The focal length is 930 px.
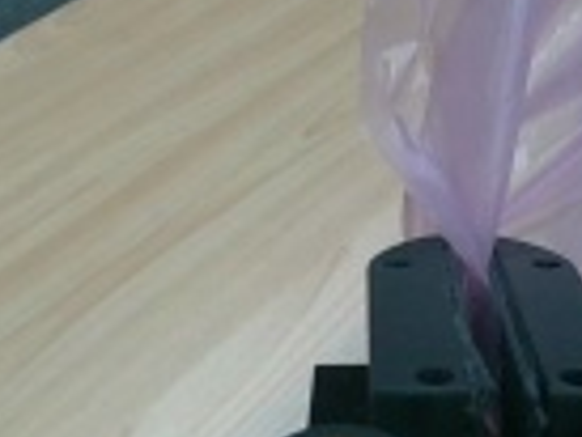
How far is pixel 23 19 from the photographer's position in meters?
1.764

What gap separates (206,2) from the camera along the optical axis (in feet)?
1.700

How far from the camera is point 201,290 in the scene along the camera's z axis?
0.369m

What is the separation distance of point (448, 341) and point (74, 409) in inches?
10.67

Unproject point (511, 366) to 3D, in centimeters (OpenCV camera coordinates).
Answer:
(2.2, 1.5, 9.0)

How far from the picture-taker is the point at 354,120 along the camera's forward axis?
0.433 metres

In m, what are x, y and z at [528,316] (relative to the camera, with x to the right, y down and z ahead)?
(0.025, 0.010, 0.094)

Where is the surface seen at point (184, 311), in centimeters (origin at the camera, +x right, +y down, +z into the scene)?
(-4.0, 3.7, 36.3)

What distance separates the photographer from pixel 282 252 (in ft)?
1.242

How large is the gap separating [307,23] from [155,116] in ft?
0.327

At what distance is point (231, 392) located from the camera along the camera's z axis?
13.11 inches

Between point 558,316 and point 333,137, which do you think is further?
point 333,137

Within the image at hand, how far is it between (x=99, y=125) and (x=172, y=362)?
0.495 feet

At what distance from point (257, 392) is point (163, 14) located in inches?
10.05

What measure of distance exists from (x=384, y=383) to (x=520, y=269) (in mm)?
37

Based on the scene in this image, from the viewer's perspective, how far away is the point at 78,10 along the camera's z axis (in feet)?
1.731

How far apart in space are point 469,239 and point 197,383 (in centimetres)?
23.2

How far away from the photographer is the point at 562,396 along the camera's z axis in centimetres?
7.8

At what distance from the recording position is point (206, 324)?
357 mm
